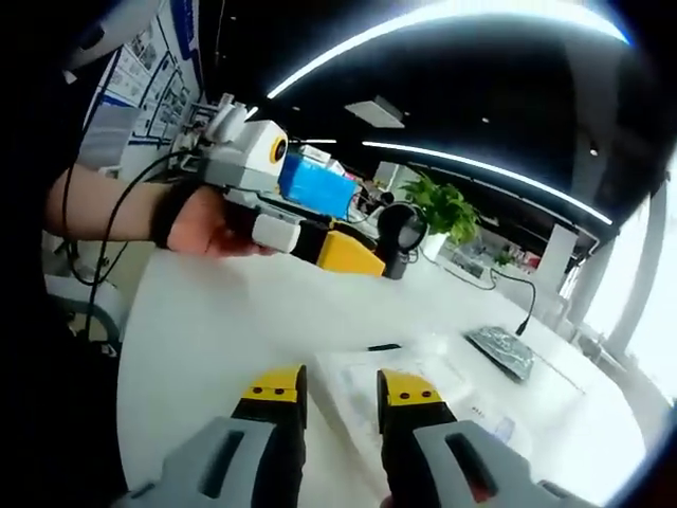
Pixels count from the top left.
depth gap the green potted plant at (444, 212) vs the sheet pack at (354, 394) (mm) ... 659
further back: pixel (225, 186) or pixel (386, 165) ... pixel (386, 165)
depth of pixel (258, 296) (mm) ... 195
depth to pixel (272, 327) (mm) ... 165
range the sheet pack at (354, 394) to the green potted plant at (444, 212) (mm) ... 792
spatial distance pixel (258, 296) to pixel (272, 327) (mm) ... 43
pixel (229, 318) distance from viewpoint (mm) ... 149
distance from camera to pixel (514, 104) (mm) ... 1625
